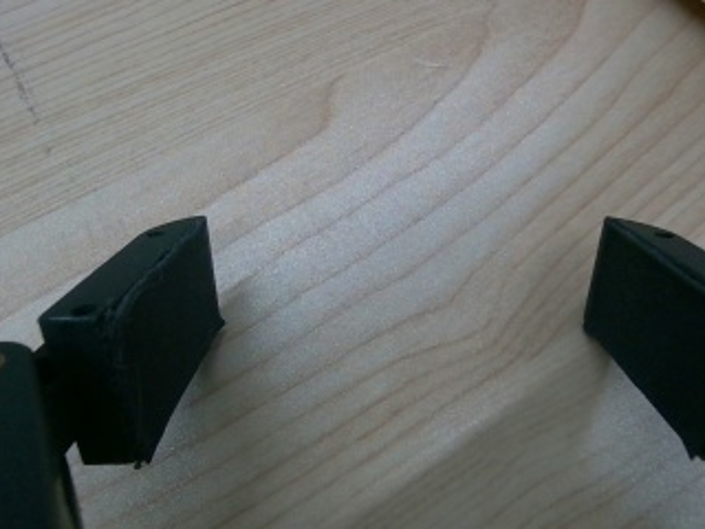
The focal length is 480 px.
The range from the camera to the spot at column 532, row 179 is 12 cm.
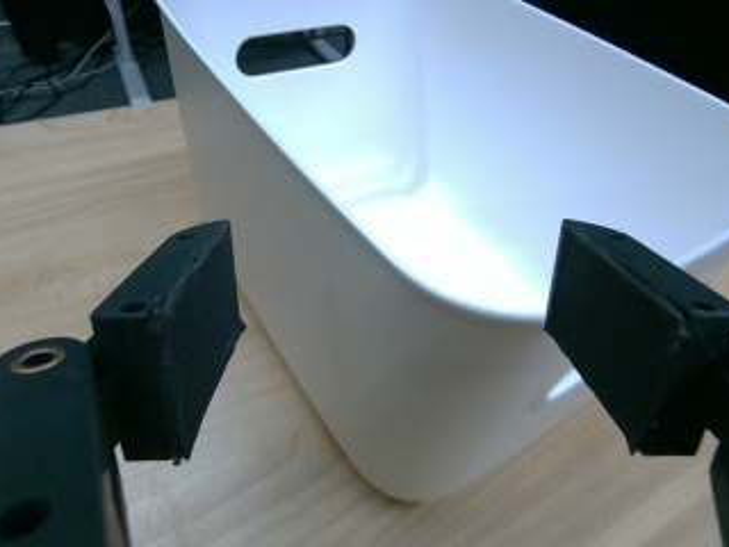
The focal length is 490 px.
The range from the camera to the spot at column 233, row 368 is 27 cm.
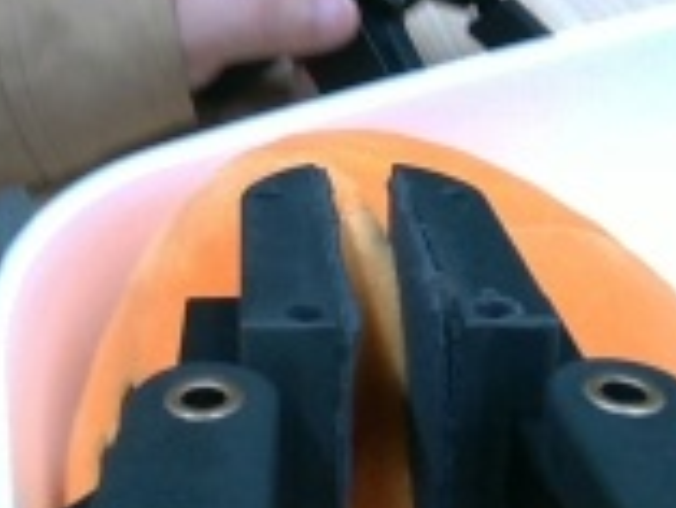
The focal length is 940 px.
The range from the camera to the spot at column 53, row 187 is 34 cm.
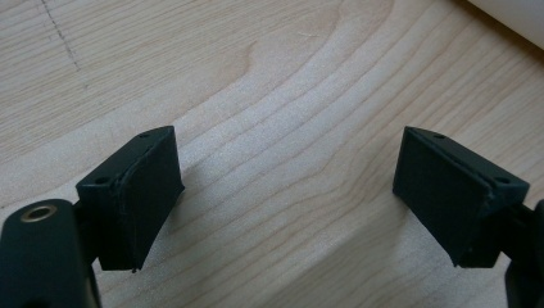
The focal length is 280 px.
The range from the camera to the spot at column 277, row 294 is 10 cm.
